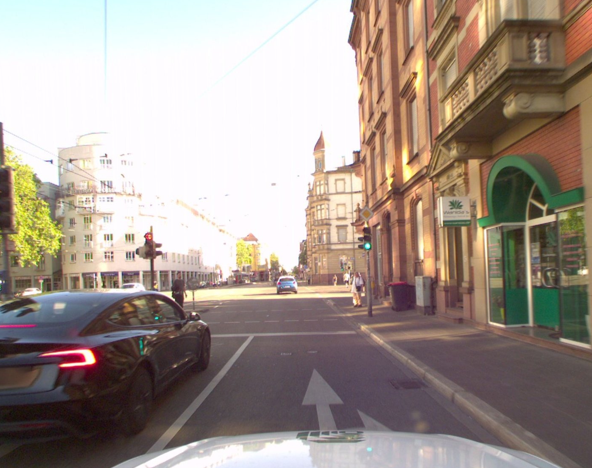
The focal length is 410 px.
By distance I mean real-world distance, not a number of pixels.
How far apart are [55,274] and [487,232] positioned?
3125 inches

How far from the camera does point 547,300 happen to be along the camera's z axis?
795cm

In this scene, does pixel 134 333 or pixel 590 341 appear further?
pixel 590 341

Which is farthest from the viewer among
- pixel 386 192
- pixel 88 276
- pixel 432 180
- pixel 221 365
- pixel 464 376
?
pixel 88 276

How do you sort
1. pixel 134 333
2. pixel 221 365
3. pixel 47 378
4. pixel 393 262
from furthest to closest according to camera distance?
1. pixel 393 262
2. pixel 221 365
3. pixel 134 333
4. pixel 47 378

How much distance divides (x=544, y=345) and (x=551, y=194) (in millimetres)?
2617

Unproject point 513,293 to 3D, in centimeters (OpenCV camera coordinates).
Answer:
(477, 130, 857)

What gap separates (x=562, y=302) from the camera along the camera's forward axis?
6.69 metres

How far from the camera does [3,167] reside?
7.99m

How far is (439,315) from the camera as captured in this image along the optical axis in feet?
38.6

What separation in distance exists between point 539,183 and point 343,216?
58.6 metres

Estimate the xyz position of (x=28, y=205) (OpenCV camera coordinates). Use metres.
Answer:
(-38.92, -3.85, 63.98)

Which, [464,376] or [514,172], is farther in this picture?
[514,172]

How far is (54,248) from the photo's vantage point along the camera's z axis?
63307mm

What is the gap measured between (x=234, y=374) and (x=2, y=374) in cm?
372

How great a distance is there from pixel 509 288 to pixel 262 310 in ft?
39.6

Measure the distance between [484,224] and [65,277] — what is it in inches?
3032

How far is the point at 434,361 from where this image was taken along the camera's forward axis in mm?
6532

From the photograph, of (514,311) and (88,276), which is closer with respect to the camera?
(514,311)

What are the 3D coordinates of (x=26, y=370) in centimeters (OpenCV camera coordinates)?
(-216, 110, 340)

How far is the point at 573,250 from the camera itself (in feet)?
21.6

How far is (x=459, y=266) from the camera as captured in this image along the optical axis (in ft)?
39.6

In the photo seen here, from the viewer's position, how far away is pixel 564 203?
6.41m
